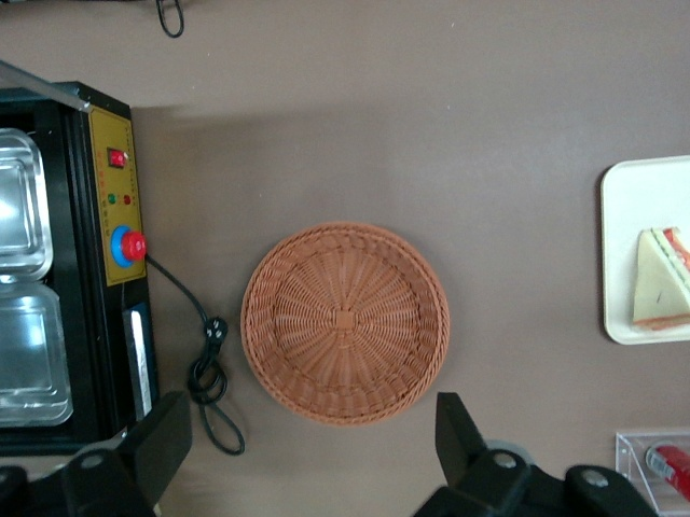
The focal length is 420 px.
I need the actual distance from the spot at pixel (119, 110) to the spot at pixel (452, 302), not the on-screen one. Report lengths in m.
That's roughly 0.552 m.
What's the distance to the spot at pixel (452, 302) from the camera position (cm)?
It's roughly 62.9 cm from the lens.
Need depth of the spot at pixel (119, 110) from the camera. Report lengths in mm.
I'd estimate 582 mm.
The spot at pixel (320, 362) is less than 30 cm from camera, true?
Nope
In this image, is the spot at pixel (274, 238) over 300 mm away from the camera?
Yep
